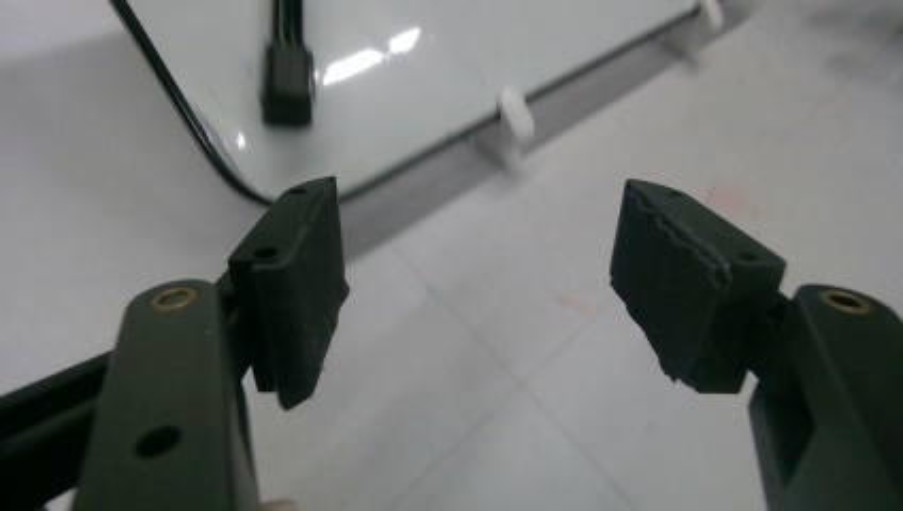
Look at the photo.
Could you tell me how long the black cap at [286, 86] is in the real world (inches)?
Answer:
about 1in
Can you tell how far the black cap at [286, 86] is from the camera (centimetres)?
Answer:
about 15cm
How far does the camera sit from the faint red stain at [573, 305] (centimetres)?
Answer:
about 19cm
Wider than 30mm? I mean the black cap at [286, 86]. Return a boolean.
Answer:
false
